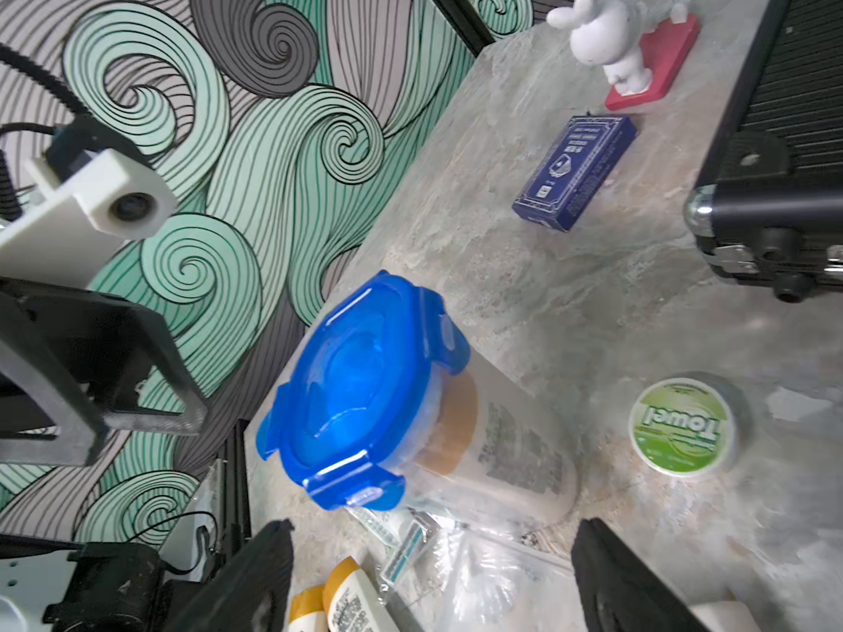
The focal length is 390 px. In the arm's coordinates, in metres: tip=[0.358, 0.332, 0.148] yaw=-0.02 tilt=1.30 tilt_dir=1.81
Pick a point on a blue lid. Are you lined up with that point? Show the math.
Blue lid: at (336, 423)
Where the gripper would land, going straight down: (645, 611)
Error right in the image ≈ -0.046 m
Error up in the image ≈ 0.045 m
Image right, in the arm's axes = (cos(yaw), sin(yaw)) = (cos(-0.02), sin(-0.02)) = (1.000, -0.020)
Image up, in the arm's axes = (-sin(yaw), cos(yaw)) = (0.020, 1.000)
Move = error right · image right + error up · image up = -0.046 · (1.000, -0.020) + 0.045 · (0.020, 1.000) = (-0.045, 0.046) m
Goal = tip + move = (0.358, 0.332) + (-0.045, 0.046) = (0.313, 0.378) m
Distance to move = √((-0.045)² + 0.046²) = 0.064 m
Lined up (within 0.02 m)? 0.064 ≥ 0.02, so no
